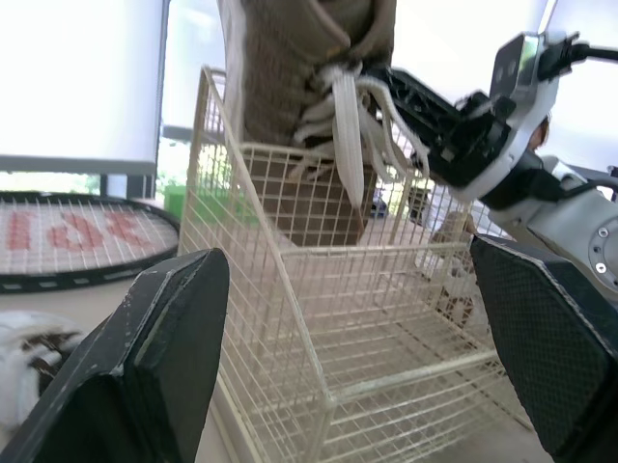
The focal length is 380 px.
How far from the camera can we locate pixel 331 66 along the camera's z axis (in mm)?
208

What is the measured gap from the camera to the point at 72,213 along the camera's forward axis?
495 mm

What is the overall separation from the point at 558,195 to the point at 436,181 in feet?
0.240

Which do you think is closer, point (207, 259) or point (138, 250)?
point (207, 259)

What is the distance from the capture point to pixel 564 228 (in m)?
0.238

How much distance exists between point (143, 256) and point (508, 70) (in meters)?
0.392

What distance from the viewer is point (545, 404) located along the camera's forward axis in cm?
6.9

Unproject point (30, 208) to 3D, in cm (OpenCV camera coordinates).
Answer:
(-35.3, -2.5, 47.0)

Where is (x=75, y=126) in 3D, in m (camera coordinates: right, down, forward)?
(-0.407, -0.175, 0.648)

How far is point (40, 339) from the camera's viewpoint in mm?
217

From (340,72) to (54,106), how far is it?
0.612 meters

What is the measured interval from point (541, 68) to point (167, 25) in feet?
2.235

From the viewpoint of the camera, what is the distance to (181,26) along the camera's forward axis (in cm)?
73.2

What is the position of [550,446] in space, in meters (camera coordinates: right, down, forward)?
(0.042, 0.039, 0.067)

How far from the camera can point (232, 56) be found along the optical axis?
223 mm

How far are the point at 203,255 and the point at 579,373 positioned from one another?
0.073 m

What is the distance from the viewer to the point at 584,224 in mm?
234

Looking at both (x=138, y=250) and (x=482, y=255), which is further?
(x=138, y=250)

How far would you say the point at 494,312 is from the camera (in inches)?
3.51

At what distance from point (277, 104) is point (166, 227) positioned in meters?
0.361

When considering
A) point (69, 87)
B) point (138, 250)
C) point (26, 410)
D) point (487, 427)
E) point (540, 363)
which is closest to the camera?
point (540, 363)

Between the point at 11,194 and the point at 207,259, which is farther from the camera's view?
the point at 11,194

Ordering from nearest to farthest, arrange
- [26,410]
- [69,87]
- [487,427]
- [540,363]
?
[540,363] → [26,410] → [487,427] → [69,87]
